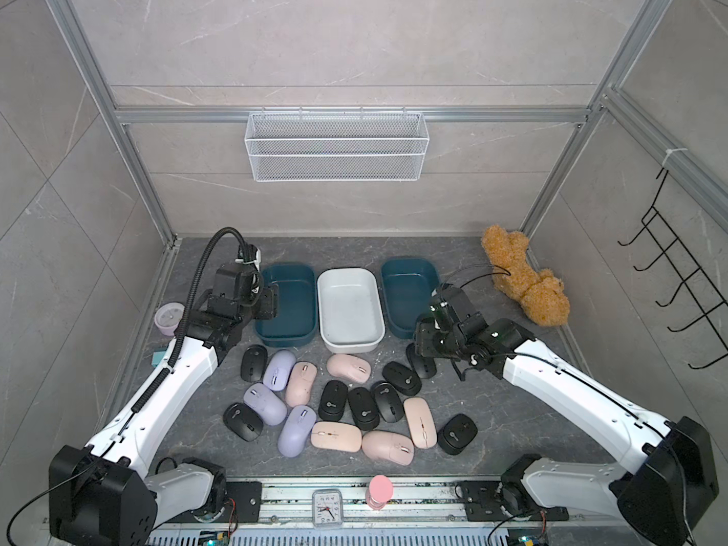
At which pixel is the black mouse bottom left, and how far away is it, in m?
(247, 424), 0.829 m
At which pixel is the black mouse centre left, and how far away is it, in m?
(334, 395), 0.871 m
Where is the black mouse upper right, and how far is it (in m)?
(401, 379), 0.899 m
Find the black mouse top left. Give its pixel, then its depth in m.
(254, 362), 0.922 m
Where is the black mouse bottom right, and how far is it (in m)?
(456, 431), 0.817 m
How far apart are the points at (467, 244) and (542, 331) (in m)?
0.357
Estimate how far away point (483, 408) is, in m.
0.878
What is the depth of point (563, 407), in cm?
49.0
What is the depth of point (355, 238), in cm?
123.9
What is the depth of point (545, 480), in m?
0.597
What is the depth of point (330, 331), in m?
1.010
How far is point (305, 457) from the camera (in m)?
0.812
